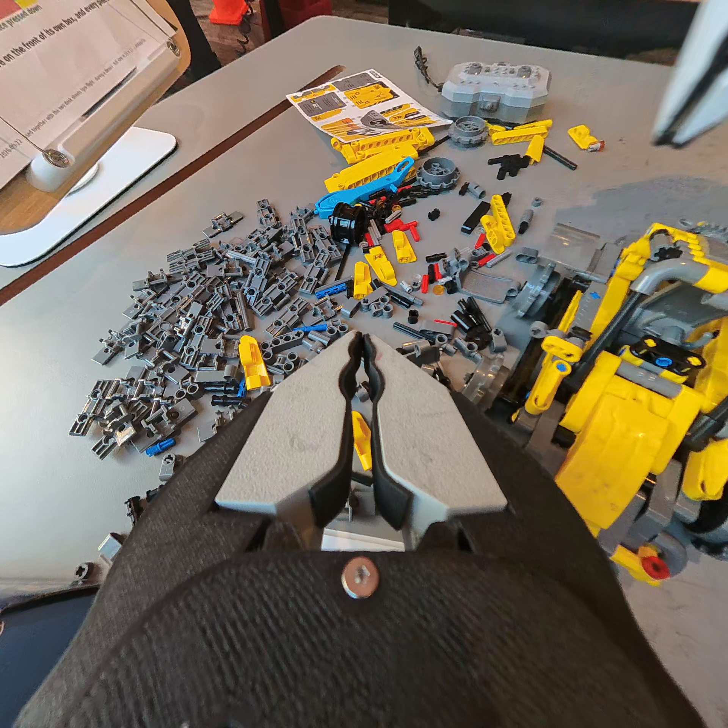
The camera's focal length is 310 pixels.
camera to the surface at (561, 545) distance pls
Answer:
5.8 cm
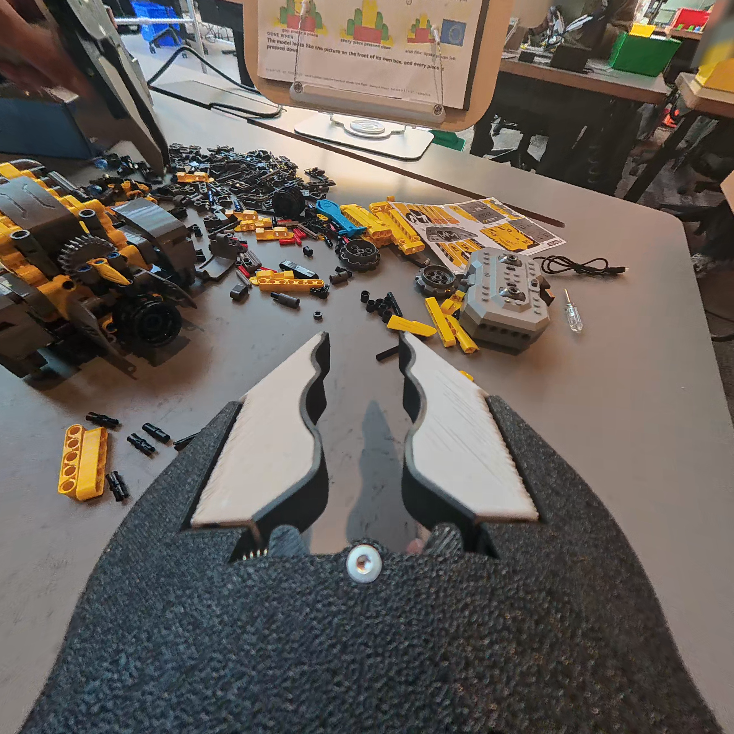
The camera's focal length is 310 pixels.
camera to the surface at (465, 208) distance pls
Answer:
40.7 cm
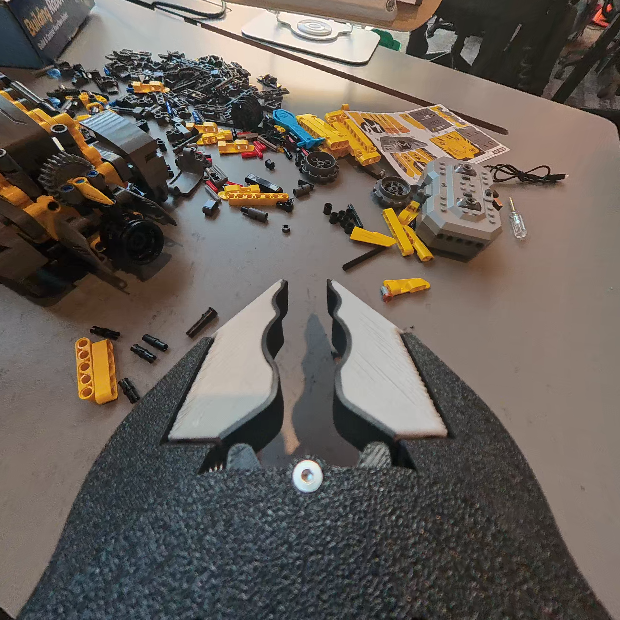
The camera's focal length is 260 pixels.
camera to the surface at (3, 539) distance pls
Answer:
12.0 cm
